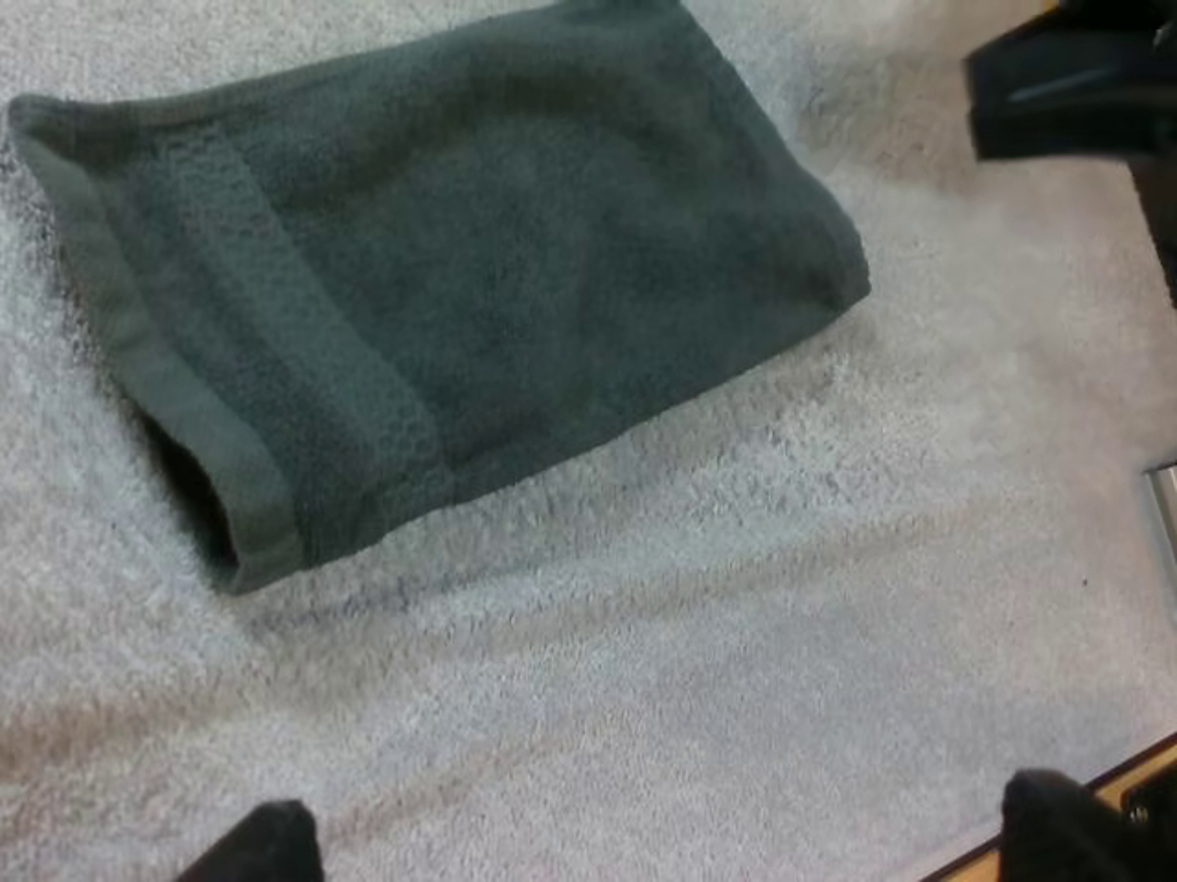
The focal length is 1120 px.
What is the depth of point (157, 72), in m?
0.332
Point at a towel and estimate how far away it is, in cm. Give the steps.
Pixel: (390, 280)
Endpoints: (375, 51), (554, 464)
Apparent span = √((554 - 375)² + (464 - 51)²) = 450 px
Actual span ≈ 14.3 cm
Distance = focal length · actual span / apparent span = 1120 · 14.3 / 450 = 35.6 cm
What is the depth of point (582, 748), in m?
0.359
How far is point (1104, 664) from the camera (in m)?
0.504
